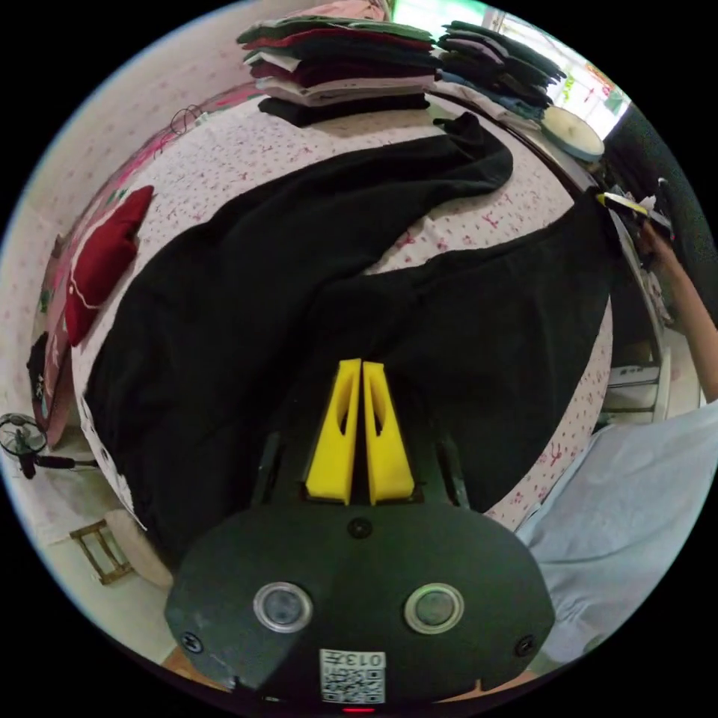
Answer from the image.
Say whether point column 396, row 244 is located less than 50 centimetres from the camera that shot this.
yes

does point column 356, row 221 exceed 8 centimetres in distance from the camera
yes

Quick sanity check: point column 423, row 466 more than 5 centimetres out from the camera?
yes

Between point column 238, row 310 and point column 334, row 455, which is nearer the lens?
point column 334, row 455

distance point column 334, row 455 and point column 366, row 237
approx. 19.1 centimetres

Using depth, how far is point column 423, row 466 from point column 238, row 310?
approx. 17.6 centimetres

